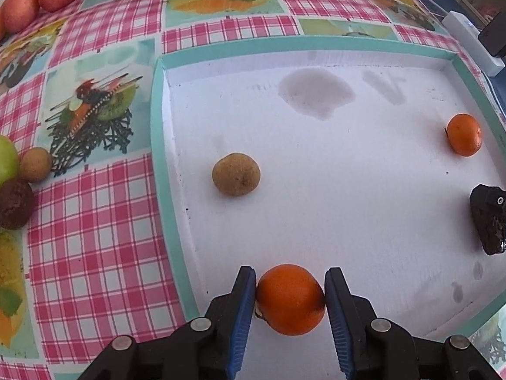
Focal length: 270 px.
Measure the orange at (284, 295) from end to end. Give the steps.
Physical size: about 3.4 cm
Opposite edges: (262, 275), (318, 325)
Size in the image = sqrt((318 - 262)^2 + (325 - 275)^2) = 75 px
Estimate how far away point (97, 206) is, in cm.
13.6
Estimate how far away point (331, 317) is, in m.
0.10
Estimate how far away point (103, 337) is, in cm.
11.4
